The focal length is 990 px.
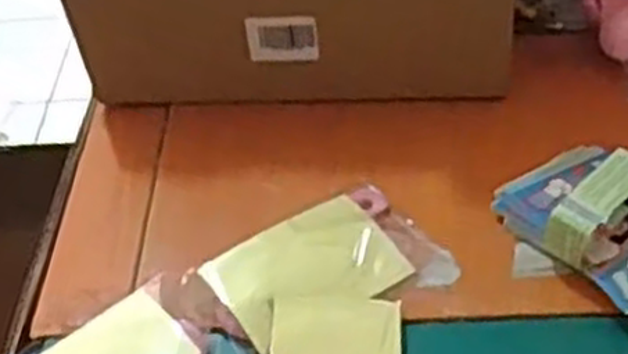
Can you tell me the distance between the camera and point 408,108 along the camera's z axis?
23.15 inches

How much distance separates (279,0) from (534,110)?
159 millimetres

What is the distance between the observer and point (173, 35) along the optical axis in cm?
57.4

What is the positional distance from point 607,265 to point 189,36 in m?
0.266

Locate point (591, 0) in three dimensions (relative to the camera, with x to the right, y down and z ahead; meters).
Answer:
(0.169, -0.107, 0.610)

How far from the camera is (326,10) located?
0.552 meters

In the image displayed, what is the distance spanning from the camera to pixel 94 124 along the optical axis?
0.610m

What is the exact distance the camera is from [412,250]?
19.76 inches

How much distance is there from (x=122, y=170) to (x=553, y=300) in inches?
10.04

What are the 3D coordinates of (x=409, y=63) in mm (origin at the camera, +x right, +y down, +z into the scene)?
(54, -65, 566)

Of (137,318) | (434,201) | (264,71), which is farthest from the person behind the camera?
(264,71)

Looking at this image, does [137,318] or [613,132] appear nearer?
[137,318]

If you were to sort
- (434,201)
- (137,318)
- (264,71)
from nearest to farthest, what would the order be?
1. (137,318)
2. (434,201)
3. (264,71)

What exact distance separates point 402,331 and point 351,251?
50mm

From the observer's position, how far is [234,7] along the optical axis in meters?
0.562

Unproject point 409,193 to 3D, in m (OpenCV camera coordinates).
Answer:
(0.052, 0.009, 0.541)

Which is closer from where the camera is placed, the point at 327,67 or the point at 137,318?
the point at 137,318

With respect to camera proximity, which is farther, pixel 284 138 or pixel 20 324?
pixel 284 138

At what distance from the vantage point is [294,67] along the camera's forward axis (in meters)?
0.581

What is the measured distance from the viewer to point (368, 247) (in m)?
0.499

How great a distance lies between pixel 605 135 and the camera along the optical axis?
561mm

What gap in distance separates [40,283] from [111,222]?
5.2 centimetres

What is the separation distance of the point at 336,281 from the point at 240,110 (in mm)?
159
